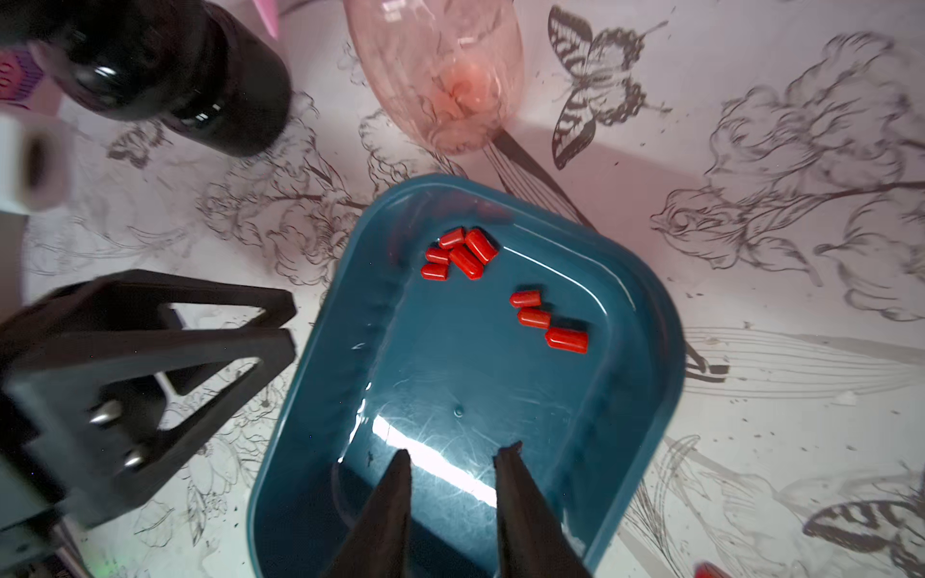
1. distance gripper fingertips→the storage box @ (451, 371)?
4.9 in
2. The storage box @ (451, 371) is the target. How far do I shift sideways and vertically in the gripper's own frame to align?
0.1 in left; 2.3 in down
